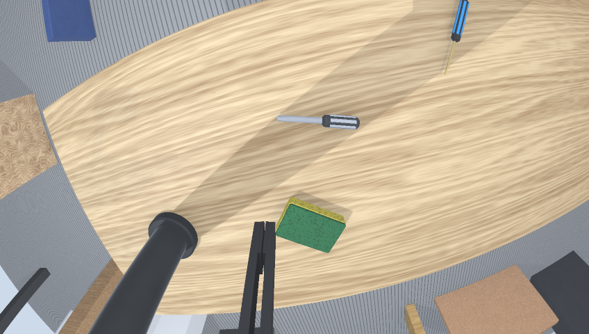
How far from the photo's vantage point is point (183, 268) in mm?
464

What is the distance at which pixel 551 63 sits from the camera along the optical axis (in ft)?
0.99

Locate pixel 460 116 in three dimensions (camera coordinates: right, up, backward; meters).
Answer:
(0.252, 0.076, -0.349)

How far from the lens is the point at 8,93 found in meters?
1.13

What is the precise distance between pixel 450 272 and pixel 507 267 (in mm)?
660

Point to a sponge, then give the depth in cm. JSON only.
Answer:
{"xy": [310, 225], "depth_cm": 38.8}

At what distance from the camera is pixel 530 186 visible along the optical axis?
1.293 feet

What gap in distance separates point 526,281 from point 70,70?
3.50m

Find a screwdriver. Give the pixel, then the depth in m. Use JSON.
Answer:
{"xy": [326, 120], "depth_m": 0.340}

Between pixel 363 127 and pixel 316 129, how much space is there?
0.215 ft

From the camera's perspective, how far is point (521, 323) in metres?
1.17

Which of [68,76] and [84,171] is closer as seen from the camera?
[84,171]

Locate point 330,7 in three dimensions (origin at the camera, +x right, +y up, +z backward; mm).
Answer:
(46, 203, -300)

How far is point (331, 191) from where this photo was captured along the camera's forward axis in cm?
39.7

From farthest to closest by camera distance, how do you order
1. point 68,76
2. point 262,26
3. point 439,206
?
point 68,76
point 439,206
point 262,26

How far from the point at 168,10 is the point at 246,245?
3.884 feet

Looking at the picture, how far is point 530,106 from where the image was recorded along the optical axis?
336mm

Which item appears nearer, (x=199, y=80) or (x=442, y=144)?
(x=199, y=80)

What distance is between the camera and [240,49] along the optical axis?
0.32 metres
